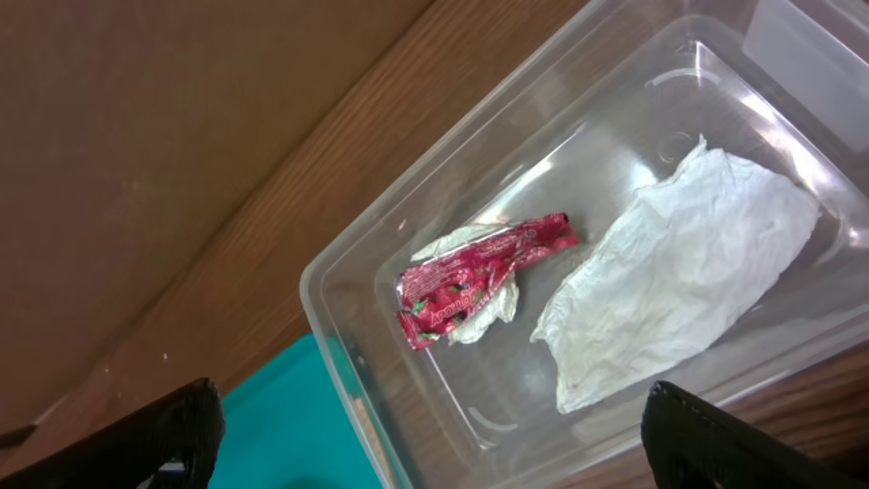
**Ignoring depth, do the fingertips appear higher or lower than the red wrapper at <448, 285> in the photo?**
lower

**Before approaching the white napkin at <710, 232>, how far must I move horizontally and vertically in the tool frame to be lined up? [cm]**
right by 16.7 centimeters, down by 3.2 centimeters

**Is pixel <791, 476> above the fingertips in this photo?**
no

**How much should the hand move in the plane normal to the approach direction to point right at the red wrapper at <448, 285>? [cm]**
right by 1.2 centimeters, down by 8.7 centimeters

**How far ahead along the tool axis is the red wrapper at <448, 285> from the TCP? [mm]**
202 millimeters

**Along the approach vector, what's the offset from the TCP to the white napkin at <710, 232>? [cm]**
17.1 centimeters

